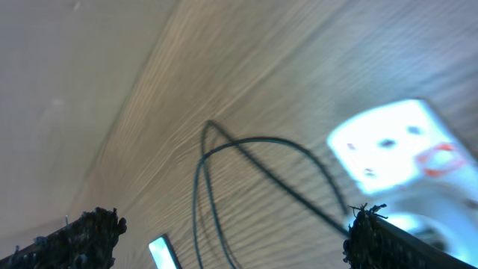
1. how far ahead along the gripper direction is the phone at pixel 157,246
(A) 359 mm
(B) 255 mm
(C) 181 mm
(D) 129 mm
B
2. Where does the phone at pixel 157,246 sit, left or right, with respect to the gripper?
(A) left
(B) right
A
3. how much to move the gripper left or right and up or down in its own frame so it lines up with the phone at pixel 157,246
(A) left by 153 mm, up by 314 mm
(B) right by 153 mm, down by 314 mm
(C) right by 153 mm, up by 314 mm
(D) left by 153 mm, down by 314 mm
D
